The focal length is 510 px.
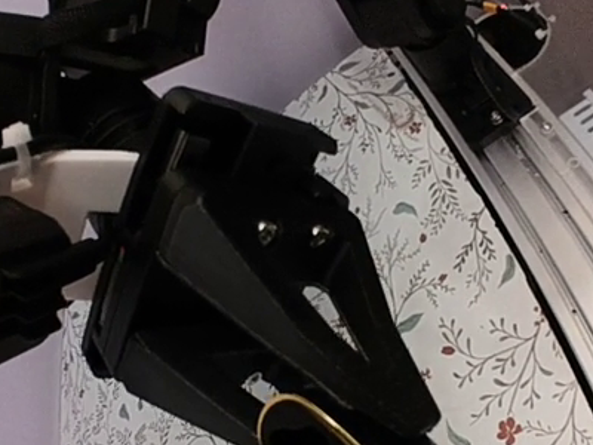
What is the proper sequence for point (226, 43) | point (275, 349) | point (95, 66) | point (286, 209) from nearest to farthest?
point (275, 349), point (286, 209), point (95, 66), point (226, 43)

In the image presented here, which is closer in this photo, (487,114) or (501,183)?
(501,183)

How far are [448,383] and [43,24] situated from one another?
0.34 m

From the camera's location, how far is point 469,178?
1.398 ft

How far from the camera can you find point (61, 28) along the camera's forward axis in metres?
0.17

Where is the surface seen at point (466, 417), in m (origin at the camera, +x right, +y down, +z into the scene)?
(0.120, 0.138, 0.327)

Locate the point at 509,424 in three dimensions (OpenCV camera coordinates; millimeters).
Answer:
(144, 137, 304)

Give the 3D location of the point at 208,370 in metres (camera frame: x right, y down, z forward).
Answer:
(-0.025, 0.041, 0.135)

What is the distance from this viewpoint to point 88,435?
2.104ft

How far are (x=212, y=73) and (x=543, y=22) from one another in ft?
1.34

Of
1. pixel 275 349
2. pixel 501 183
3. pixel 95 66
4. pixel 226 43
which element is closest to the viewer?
pixel 275 349

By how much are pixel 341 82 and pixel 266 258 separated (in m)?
0.51

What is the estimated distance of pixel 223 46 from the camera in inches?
24.47

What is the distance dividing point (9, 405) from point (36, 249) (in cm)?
76.7

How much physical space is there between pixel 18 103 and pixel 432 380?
0.33 metres

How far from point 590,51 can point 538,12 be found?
83mm

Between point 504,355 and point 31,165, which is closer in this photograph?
point 31,165

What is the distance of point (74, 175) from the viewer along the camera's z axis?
0.429ft

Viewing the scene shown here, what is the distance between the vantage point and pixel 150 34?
18.7cm

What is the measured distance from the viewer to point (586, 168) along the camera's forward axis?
345 millimetres

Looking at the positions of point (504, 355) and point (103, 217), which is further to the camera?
point (504, 355)

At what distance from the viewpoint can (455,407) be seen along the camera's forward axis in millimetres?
336

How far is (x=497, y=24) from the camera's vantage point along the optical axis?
0.47m
